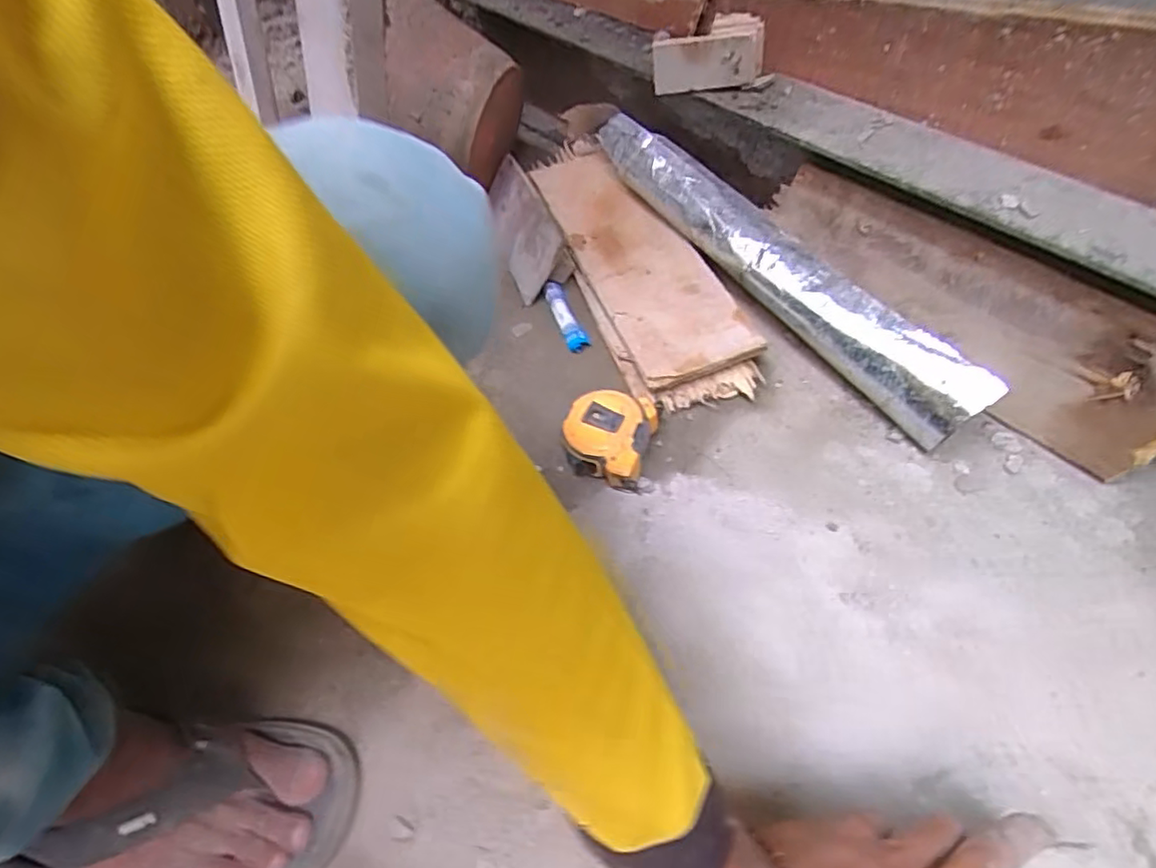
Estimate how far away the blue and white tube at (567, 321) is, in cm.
65.4
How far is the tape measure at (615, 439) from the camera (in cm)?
53.9
